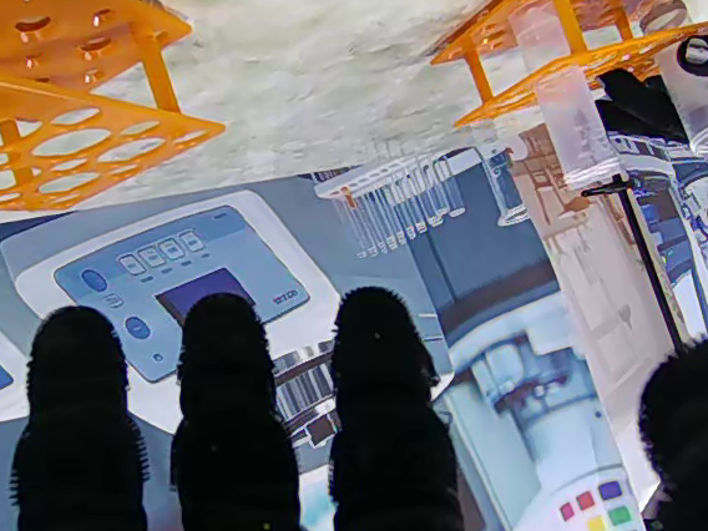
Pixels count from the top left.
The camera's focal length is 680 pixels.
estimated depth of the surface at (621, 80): 54 cm
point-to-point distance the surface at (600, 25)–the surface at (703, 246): 189 cm
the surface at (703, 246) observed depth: 221 cm
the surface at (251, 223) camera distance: 94 cm
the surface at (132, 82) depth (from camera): 35 cm
